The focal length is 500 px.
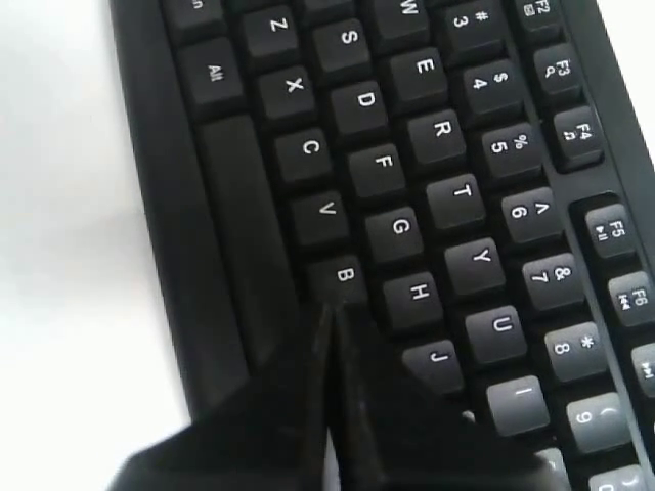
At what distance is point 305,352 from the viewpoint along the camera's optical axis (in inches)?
3.56

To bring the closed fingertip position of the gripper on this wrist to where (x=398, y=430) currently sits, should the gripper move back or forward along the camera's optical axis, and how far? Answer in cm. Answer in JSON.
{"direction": "back", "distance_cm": 5.6}

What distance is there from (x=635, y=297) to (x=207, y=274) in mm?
115

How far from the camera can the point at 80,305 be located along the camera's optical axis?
0.152 metres

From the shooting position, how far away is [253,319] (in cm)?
13.7

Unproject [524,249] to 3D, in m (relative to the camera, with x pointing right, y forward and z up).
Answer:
(0.054, 0.138, -0.007)

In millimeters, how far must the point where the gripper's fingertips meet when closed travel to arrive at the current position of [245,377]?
30

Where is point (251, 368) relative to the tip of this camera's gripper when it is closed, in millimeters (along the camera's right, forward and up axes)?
(-22, 17, -5)

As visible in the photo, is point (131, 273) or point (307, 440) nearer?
point (307, 440)

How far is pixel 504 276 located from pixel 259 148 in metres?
0.076

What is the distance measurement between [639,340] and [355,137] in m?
0.092

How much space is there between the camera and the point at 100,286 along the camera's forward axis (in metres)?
0.152

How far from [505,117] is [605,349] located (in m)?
0.068

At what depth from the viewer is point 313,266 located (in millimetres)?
137

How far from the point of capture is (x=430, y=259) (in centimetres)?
13.8

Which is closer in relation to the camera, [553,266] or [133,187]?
[553,266]

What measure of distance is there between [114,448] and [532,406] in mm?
117

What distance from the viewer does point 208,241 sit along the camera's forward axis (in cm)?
14.2

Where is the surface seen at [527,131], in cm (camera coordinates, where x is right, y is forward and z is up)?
(5.5, 14.0, 2.5)

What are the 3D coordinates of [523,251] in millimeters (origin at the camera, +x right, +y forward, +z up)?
(54, 139, -7)

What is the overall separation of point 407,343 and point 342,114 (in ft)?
0.215

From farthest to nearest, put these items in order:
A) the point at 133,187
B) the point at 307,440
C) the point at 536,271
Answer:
the point at 133,187
the point at 536,271
the point at 307,440

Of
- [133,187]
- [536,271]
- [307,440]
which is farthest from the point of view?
[133,187]

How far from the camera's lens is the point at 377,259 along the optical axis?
137 millimetres

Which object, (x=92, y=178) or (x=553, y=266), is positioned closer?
(x=553, y=266)

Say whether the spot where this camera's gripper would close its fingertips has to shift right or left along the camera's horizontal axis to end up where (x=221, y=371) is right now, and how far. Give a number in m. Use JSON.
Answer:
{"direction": "left", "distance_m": 0.030}

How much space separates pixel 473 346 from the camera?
0.438 feet
